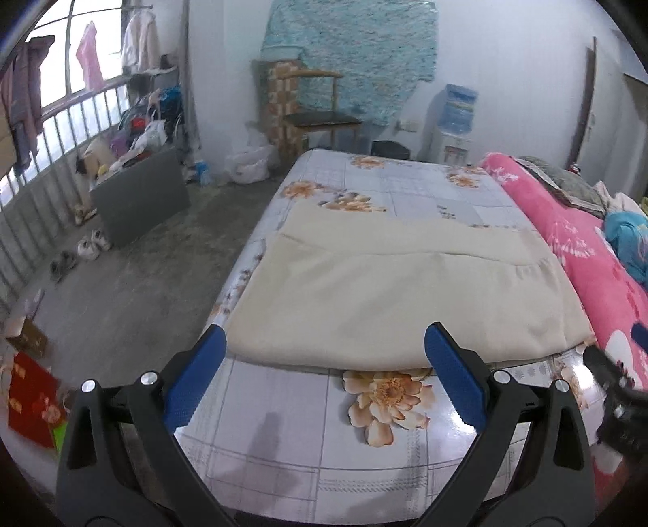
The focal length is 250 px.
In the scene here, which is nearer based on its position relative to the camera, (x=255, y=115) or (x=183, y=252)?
(x=183, y=252)

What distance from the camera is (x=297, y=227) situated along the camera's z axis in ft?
1.08

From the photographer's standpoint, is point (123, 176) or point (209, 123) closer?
point (123, 176)

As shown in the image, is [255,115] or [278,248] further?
[255,115]

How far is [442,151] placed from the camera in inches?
63.25

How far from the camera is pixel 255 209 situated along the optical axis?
1.29 metres

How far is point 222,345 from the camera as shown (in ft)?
0.35

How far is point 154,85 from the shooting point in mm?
1397

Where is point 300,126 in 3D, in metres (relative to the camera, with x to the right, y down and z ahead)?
(-0.131, -0.685, 1.166)

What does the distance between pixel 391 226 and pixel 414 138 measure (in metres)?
1.82

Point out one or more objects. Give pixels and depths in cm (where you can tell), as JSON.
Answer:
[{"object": "large cream cloth", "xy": [385, 300], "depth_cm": 25.6}, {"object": "water dispenser", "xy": [456, 122]}, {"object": "floral bed sheet", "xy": [405, 191], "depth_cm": 51.5}, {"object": "wooden chair", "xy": [320, 118], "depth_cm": 130.2}, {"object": "grey board", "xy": [140, 195], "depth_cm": 101.2}]

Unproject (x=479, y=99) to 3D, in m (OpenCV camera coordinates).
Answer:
(1.215, -1.259, 1.388)

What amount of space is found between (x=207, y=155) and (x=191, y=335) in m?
1.32

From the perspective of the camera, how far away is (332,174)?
0.55 metres

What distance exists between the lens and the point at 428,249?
12.01 inches

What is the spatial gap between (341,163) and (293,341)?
0.51 meters

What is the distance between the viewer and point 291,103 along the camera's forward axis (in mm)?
1553

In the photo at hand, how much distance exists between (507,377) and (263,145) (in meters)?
1.91
